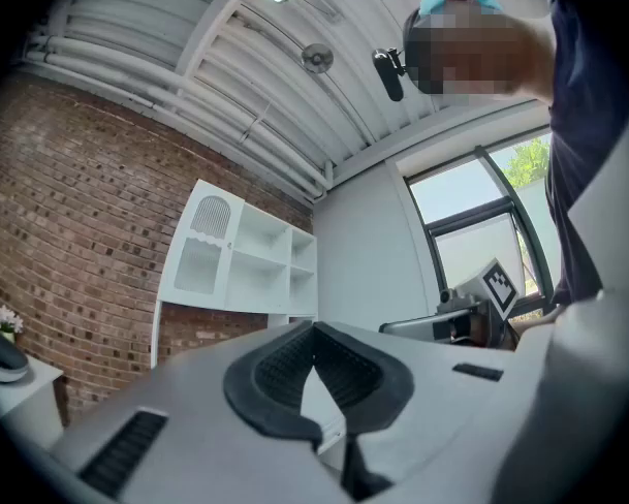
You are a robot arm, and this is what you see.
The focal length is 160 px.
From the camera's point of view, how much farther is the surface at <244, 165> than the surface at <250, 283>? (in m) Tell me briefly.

0.27m.

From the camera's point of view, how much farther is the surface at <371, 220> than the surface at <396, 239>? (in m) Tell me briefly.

0.19m.

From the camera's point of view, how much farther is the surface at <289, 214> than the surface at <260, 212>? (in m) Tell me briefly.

0.68m.

